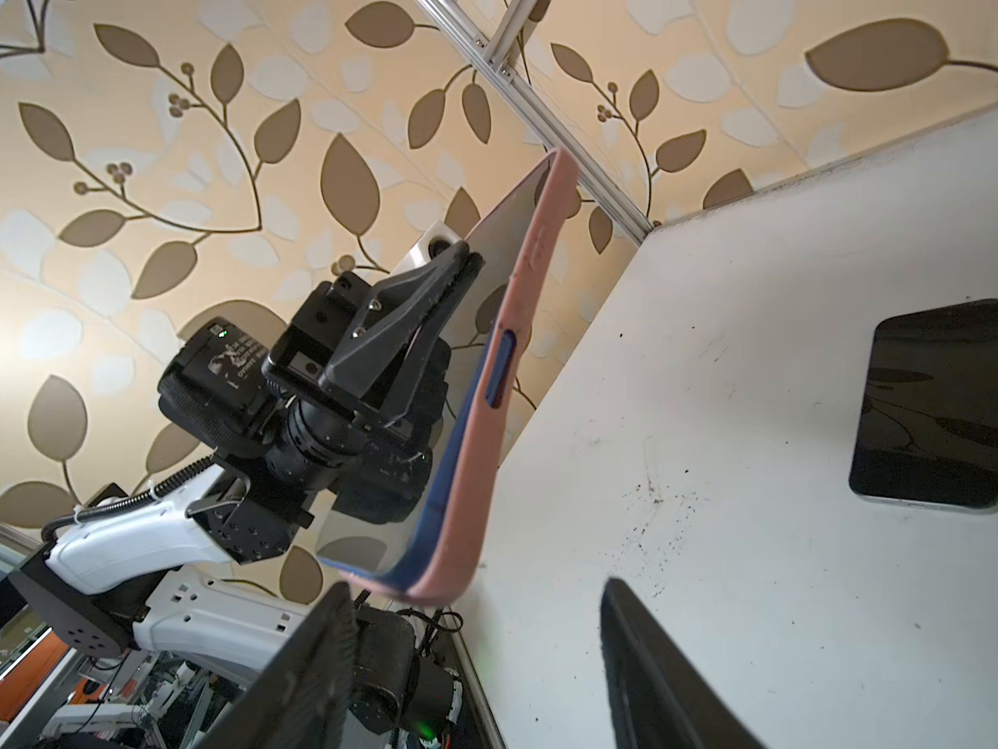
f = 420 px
Question: Is the pink phone case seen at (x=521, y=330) left or right of the robot hand?
1: left
2: right
Answer: 2: right

Question: In which lateral direction, left or right, does the bare black phone sit relative to the gripper?
1: left
2: right
Answer: 2: right

Question: How far must I push the gripper forward so the fingertips line up with the pink phone case?
1: 3.9 centimeters
2: 2.3 centimeters
Answer: 1: 3.9 centimeters

Question: The pink phone case - up or down from the gripper's centerline in the wrist image?
1: down
2: up
Answer: 2: up

